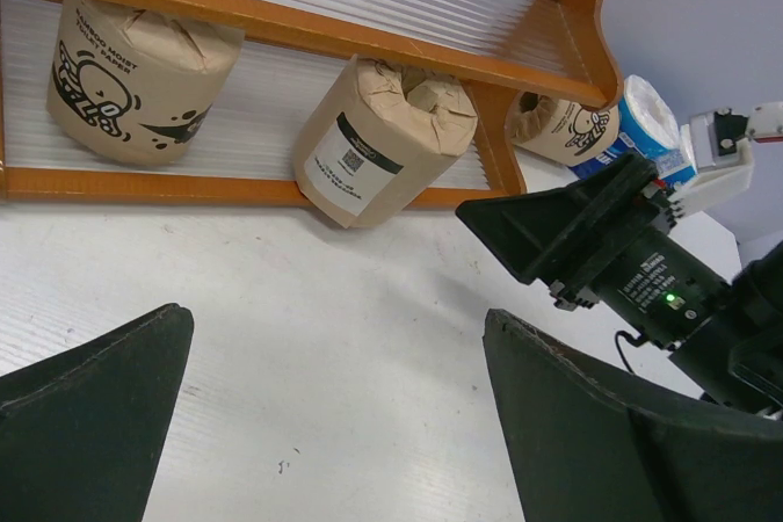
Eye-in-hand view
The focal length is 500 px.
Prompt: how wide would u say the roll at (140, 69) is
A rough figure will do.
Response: 10 centimetres.

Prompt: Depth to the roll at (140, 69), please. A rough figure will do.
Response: 27 centimetres.

